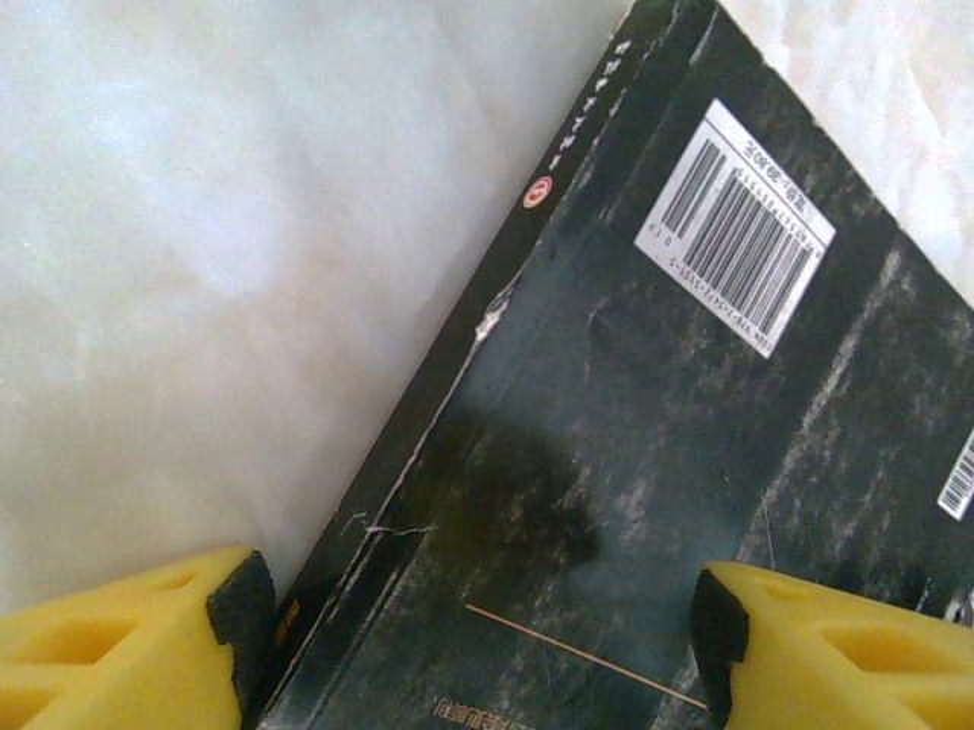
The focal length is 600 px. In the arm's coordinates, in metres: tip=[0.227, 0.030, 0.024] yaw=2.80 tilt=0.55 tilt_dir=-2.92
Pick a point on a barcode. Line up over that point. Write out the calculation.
Barcode: at (738, 225)
Spot straight below the gripper: (482, 588)
Error right in the picture ~ 0.048 m
Error up in the picture ~ 0.057 m
Picture right, in the arm's axes = (cos(yaw), sin(yaw)) = (cos(2.80), sin(2.80)) = (-0.942, 0.335)
Picture up, in the arm's axes = (-sin(yaw), cos(yaw)) = (-0.335, -0.942)
Move = error right * picture right + error up * picture up = 0.048 * (-0.942, 0.335) + 0.057 * (-0.335, -0.942) = (-0.064, -0.038) m
Target = tip + move = (0.227, 0.030) + (-0.064, -0.038) = (0.163, -0.008) m
Length of the move = sqrt((-0.064)**2 + (-0.038)**2) = 0.074 m
Already lined up (within 0.02 m)? 0.074 >= 0.02, so no
